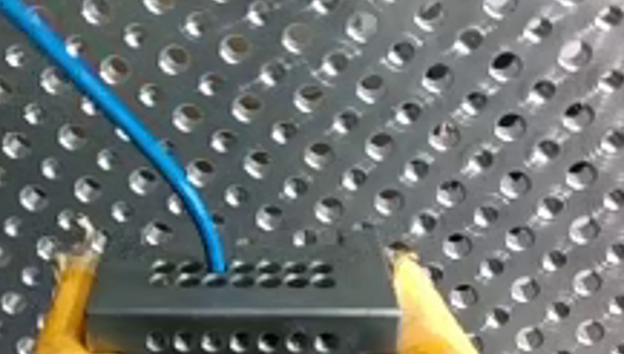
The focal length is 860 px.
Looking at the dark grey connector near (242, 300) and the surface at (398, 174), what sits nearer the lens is the dark grey connector near (242, 300).
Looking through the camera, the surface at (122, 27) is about 0.268m away.
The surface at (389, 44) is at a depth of 0.270m.
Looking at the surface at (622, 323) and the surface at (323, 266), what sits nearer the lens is the surface at (323, 266).
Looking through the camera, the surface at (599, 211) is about 0.292m away.
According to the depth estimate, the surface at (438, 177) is 0.287m from the camera.
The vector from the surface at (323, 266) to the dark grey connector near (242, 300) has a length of 0.014m.
